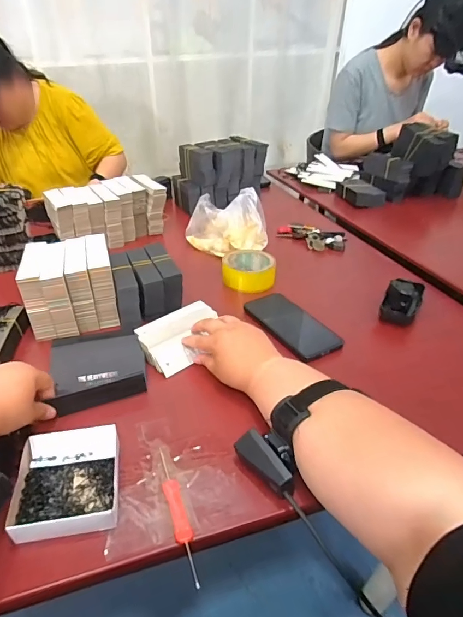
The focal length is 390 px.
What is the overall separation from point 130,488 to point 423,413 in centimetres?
48.9

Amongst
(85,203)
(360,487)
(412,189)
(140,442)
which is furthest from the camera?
(412,189)

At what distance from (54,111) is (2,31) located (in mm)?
466

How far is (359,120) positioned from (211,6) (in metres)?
0.74

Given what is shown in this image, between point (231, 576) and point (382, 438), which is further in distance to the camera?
point (231, 576)

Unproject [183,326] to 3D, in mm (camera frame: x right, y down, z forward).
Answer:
(-75, 28, 594)

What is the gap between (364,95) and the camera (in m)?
1.48

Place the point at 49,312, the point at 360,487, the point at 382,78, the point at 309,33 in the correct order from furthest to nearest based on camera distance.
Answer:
the point at 309,33
the point at 382,78
the point at 49,312
the point at 360,487

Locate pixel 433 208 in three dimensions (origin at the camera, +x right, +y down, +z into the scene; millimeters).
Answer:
(524, -259, 1098)

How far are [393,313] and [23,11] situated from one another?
64.99 inches

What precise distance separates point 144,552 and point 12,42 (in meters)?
1.79

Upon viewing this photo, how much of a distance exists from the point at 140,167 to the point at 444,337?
1.59 m

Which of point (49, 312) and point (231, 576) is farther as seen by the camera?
point (231, 576)

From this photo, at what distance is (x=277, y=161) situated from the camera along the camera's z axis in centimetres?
201.7

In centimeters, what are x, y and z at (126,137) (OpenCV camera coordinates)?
(-47.6, -75.9, 177.4)

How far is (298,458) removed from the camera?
0.39m

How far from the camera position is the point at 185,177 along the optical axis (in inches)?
40.52

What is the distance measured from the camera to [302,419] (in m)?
0.39

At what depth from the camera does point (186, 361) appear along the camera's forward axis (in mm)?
546

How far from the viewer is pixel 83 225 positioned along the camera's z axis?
2.712ft

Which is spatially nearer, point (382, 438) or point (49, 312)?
point (382, 438)

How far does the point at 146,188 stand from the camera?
879 mm

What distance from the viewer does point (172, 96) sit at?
5.652ft
